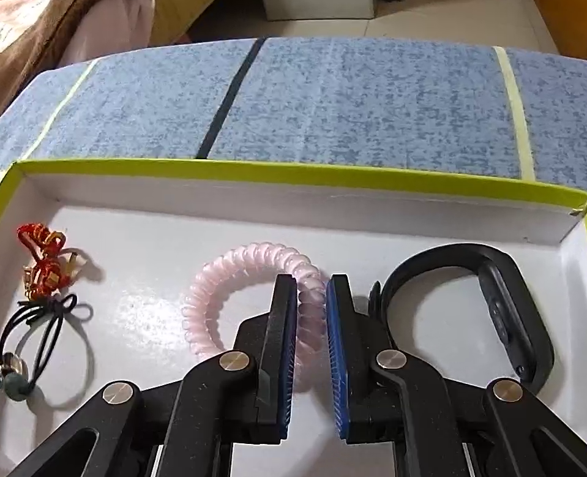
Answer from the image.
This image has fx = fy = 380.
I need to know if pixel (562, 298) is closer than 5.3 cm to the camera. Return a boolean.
False
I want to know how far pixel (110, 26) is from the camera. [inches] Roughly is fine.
22
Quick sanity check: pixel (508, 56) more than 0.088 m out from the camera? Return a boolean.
True
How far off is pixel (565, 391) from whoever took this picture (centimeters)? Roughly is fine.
10
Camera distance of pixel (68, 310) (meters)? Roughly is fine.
0.15
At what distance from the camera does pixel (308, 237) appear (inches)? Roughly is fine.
6
